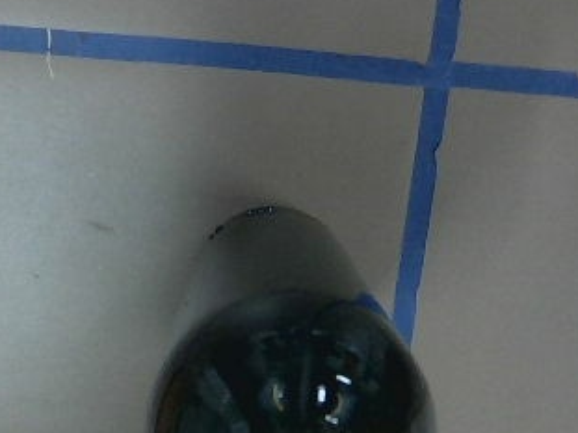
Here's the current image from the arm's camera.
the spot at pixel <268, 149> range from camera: 35 centimeters
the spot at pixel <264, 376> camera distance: 19 centimeters
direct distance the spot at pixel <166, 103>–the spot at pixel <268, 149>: 5 centimeters
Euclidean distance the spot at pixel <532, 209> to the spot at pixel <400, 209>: 5 centimeters
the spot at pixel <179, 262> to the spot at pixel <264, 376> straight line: 17 centimeters
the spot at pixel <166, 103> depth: 34 centimeters
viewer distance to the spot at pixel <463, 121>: 35 centimeters
